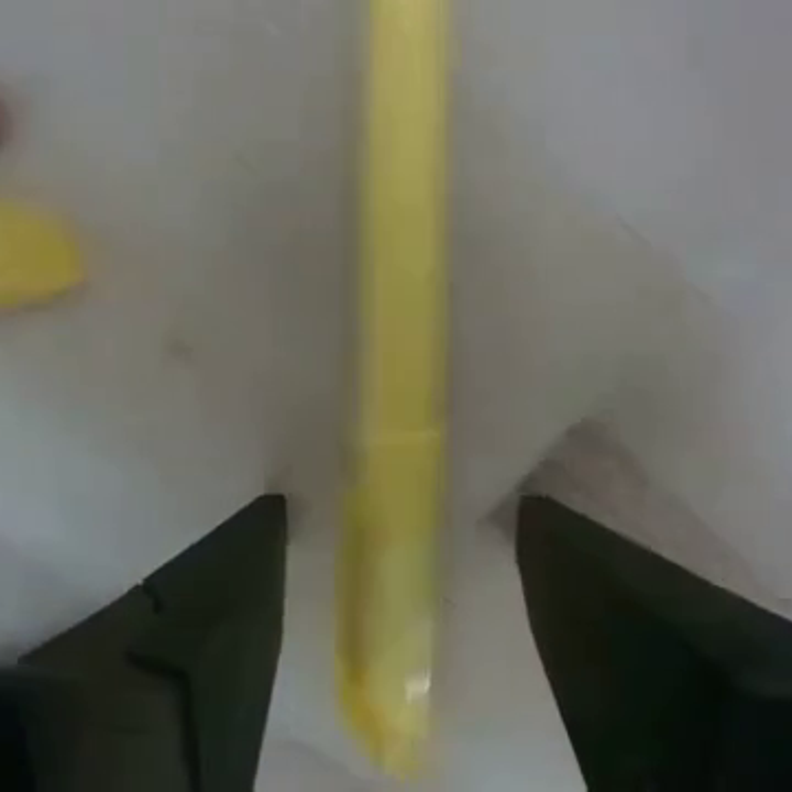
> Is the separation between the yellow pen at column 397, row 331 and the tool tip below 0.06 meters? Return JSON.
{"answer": true}
